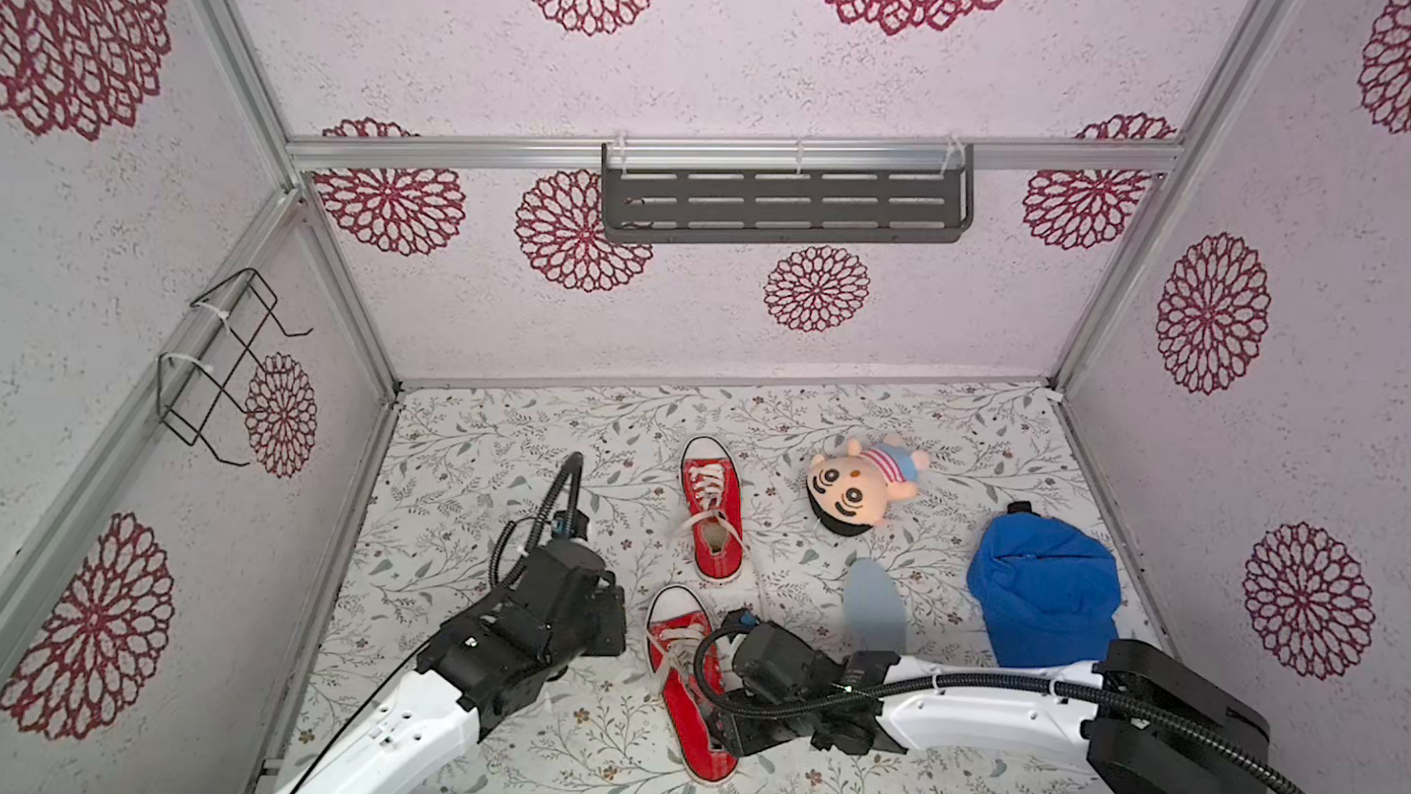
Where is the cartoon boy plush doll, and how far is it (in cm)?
(850, 490), 99.2 cm
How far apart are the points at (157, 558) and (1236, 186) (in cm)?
132.1
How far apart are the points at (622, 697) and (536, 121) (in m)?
0.747
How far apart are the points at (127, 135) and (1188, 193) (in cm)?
126.1
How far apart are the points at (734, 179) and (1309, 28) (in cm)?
66.2
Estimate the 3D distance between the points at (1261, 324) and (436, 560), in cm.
110.3
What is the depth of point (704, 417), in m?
1.195
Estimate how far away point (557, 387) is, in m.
1.241
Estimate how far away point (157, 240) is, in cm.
74.1
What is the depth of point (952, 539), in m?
1.042
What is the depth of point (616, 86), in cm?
89.4
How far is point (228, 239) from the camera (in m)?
0.858
